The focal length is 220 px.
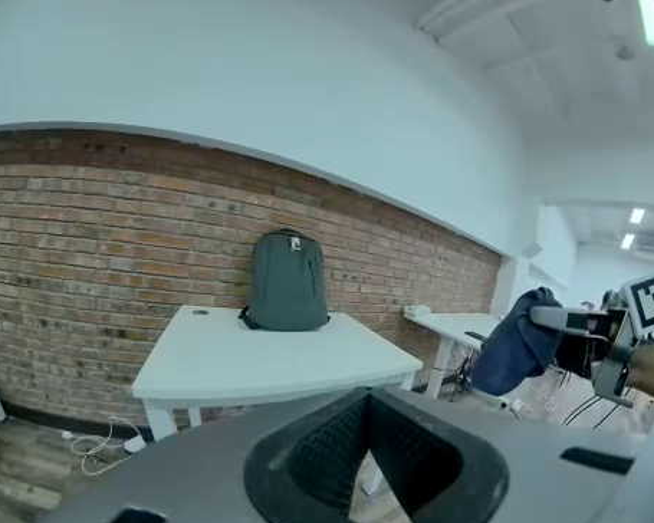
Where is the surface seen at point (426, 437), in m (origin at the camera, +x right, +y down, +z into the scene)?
(0.034, 0.063, 0.057)

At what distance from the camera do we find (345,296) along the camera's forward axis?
117.7 cm

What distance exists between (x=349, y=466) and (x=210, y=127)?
0.987 m

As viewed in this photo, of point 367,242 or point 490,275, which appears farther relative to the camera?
point 490,275

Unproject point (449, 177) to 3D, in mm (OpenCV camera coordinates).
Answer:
(761, -560, 1216)

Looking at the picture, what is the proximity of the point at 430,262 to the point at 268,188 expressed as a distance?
44.99 inches

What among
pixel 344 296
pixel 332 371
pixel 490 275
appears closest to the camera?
pixel 332 371

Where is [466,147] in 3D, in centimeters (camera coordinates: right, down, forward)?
(95.6, -84.9, 126.9)

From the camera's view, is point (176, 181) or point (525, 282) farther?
point (525, 282)

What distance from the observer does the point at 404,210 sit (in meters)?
1.284

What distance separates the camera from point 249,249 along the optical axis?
963 millimetres

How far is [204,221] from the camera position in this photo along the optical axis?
0.879 m

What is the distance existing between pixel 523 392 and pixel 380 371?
230.7 centimetres

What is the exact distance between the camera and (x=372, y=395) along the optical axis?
0.295ft

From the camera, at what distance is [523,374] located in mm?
193

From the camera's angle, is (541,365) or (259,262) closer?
(541,365)

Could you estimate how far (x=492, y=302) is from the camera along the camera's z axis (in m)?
1.897

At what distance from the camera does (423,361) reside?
150.9cm

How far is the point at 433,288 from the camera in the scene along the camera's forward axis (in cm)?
145.9

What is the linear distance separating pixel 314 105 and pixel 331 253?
69.6 centimetres

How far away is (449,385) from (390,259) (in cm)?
152.1

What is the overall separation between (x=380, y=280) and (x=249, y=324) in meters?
0.806

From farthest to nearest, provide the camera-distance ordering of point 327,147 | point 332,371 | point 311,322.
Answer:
point 327,147 > point 311,322 > point 332,371
